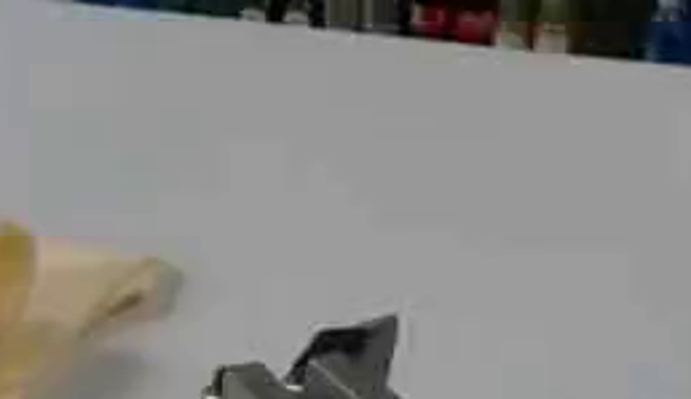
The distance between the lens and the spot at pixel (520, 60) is 63.8 centimeters.
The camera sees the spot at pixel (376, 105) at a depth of 58.7 centimeters.
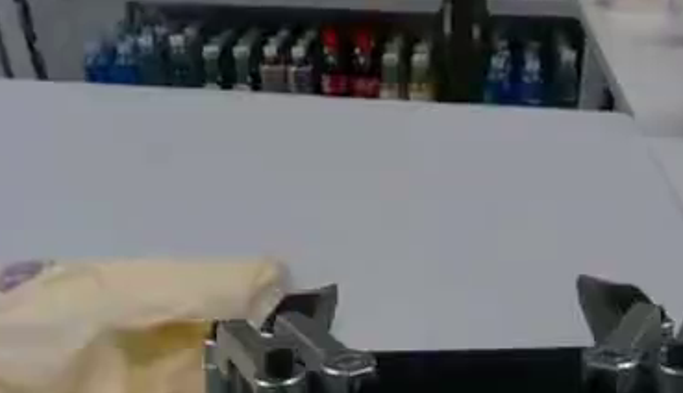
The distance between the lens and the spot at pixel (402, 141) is 58.9 centimeters.
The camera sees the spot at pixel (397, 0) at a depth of 132.9 centimeters.
